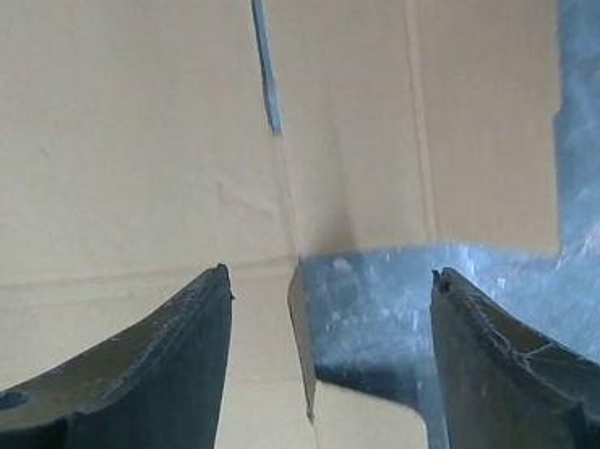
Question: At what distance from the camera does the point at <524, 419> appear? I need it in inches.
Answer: 3.1 inches or so.

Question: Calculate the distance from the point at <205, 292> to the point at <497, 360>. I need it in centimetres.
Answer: 6.1 centimetres

